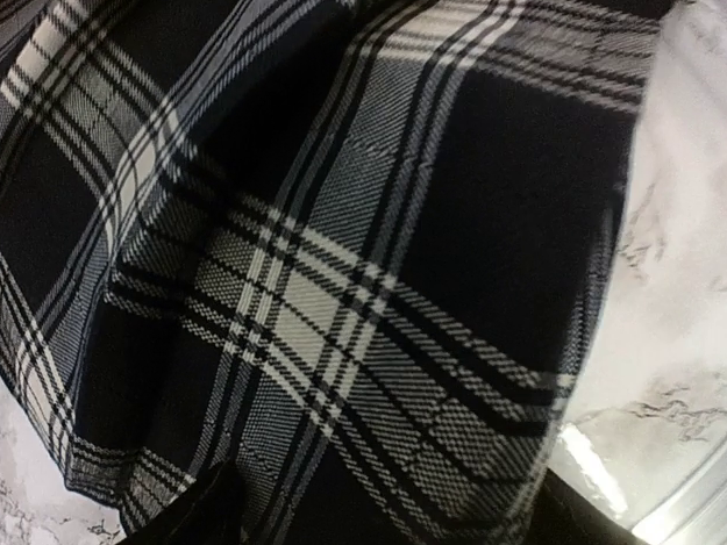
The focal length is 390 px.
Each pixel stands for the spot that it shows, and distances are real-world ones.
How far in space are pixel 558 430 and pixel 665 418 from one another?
3.7 cm

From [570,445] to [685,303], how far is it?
0.184 ft

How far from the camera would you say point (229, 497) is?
83 mm

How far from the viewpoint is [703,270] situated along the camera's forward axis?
0.090 metres

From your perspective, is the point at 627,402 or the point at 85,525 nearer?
the point at 627,402

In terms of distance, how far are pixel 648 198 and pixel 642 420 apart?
67 mm

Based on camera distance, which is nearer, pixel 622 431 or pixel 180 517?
pixel 180 517

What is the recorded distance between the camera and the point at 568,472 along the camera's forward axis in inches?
3.68

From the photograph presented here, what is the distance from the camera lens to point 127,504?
11.5 cm

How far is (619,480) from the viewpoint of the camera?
0.090m

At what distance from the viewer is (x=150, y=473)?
111 millimetres

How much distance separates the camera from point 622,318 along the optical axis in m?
0.095

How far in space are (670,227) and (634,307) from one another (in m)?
0.029

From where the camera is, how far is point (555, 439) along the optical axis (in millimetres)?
95

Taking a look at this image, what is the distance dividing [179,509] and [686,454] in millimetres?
144

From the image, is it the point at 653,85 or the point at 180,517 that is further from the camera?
the point at 653,85

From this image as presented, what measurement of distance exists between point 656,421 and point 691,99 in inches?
4.30

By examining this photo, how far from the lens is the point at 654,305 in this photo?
0.093m

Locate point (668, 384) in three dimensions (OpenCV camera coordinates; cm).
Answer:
(9.2, 3.3, 9.0)

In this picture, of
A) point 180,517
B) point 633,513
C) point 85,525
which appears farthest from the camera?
point 85,525

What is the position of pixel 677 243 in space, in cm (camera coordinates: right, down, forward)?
(9.5, -0.9, 9.3)

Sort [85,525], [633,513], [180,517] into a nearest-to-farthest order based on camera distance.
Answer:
[180,517] < [633,513] < [85,525]

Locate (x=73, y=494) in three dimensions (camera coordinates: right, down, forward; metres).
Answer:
(-0.132, 0.099, 0.124)
